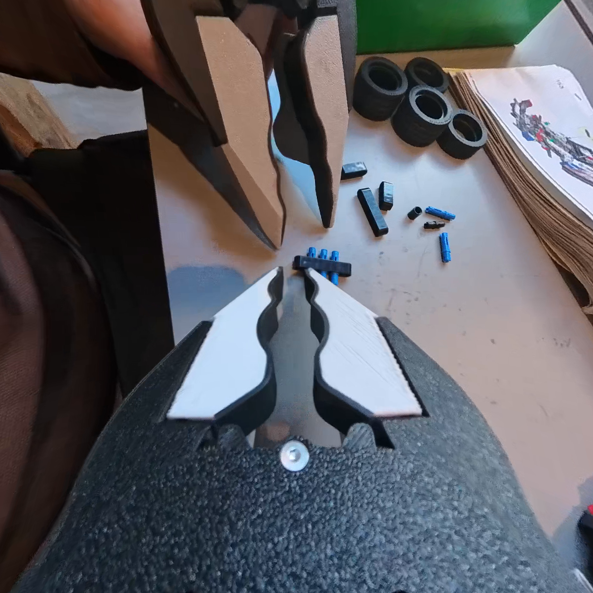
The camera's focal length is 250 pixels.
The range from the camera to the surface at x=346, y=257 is 0.175 metres.
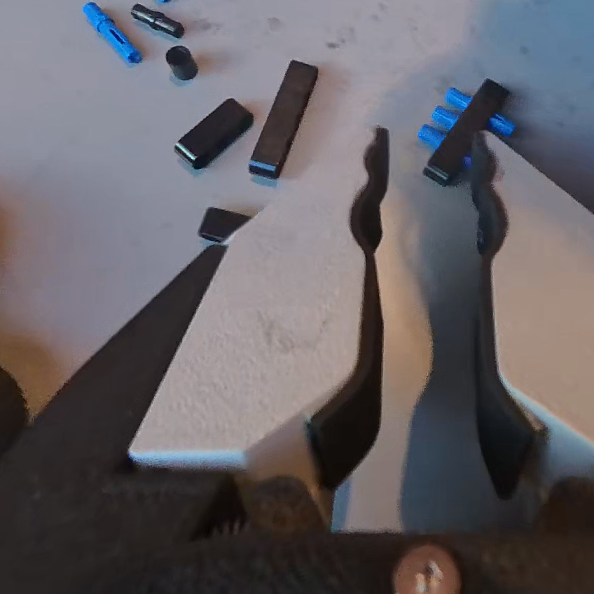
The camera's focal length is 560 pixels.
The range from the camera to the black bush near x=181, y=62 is 0.171 metres.
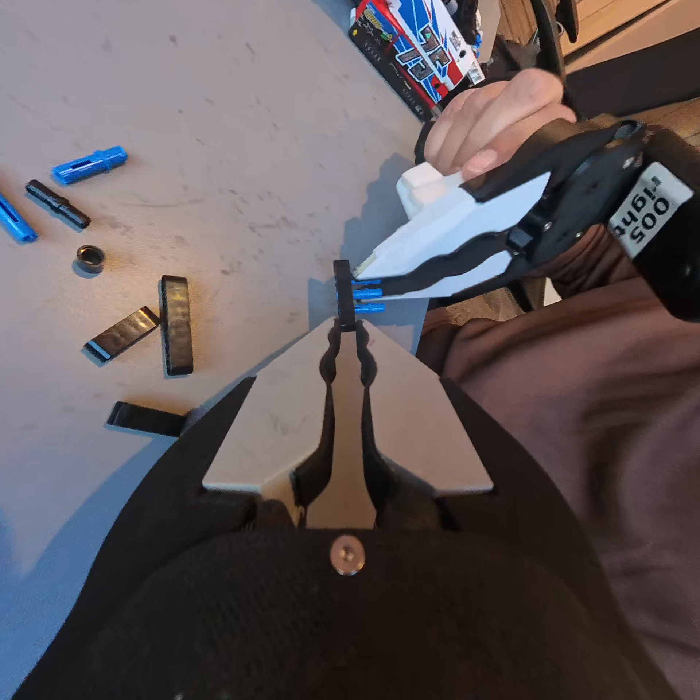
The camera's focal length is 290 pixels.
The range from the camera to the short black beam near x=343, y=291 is 0.150 metres.
